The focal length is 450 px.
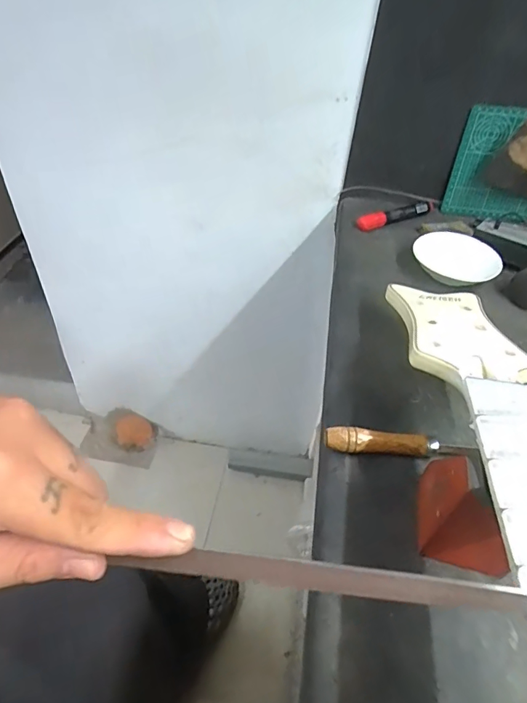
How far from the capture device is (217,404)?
3.778ft

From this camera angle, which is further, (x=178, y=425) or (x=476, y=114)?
(x=178, y=425)

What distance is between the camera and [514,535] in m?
0.228

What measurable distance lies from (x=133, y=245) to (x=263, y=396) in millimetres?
468

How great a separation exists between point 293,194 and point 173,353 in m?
0.503

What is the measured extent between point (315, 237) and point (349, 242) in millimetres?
166

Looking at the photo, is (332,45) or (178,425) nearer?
(332,45)

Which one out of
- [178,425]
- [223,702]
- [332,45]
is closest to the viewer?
[332,45]

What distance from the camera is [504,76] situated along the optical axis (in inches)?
23.44

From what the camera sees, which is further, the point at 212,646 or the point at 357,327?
the point at 212,646

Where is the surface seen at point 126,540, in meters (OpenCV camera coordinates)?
(-0.059, 0.082, 0.195)

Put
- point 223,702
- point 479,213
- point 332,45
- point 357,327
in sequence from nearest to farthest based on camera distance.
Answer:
point 357,327, point 332,45, point 479,213, point 223,702

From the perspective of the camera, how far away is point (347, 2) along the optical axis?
529mm

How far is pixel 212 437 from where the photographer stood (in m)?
1.221

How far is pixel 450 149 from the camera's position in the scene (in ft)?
2.106

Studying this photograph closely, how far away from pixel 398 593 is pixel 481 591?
0.035 metres

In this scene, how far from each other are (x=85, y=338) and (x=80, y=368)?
77 millimetres

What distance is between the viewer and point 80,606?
435 mm

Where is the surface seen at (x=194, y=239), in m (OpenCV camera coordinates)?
(-0.131, -0.214, 0.859)

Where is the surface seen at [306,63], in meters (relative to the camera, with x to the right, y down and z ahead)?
(0.054, -0.365, 0.571)

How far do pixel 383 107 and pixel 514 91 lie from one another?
186mm

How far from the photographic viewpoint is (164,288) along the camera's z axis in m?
0.973

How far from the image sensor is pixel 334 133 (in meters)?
0.658
